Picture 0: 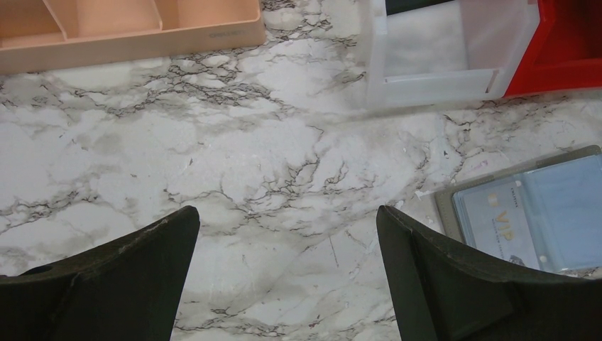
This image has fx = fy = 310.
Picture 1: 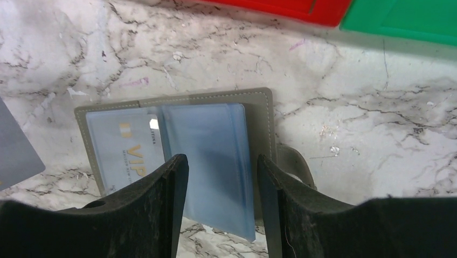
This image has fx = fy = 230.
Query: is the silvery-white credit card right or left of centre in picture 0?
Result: right
